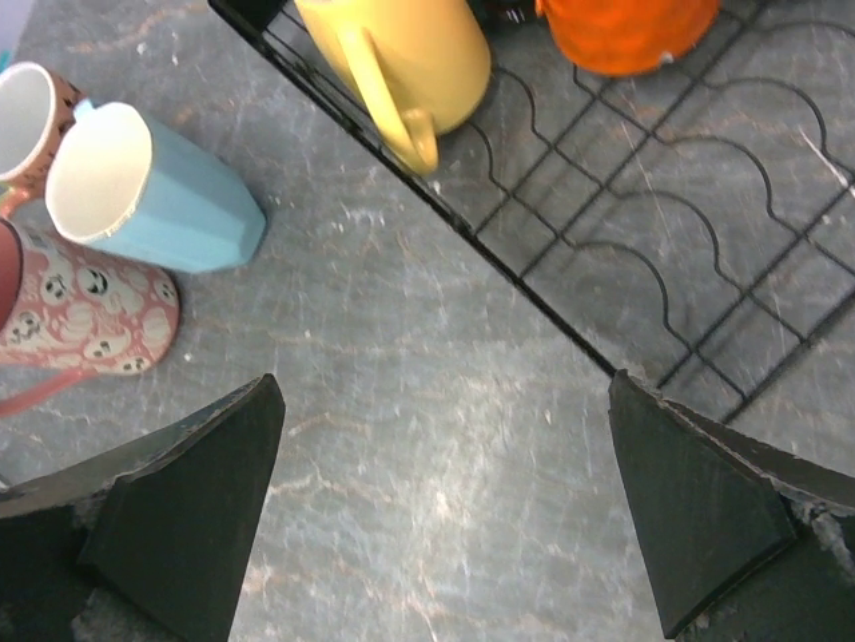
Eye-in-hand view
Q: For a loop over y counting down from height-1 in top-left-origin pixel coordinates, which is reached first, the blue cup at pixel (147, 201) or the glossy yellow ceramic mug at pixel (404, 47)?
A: The blue cup.
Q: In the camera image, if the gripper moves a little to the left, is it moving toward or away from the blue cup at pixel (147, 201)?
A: Toward.
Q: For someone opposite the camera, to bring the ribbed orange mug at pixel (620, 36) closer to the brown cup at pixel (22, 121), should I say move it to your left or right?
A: Right.
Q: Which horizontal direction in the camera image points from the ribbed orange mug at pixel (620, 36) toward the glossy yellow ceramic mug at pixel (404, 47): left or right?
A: Left.
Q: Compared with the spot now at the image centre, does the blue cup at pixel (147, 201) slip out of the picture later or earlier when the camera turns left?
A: Later.
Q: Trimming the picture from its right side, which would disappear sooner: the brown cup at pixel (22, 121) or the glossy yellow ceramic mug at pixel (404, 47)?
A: The glossy yellow ceramic mug.
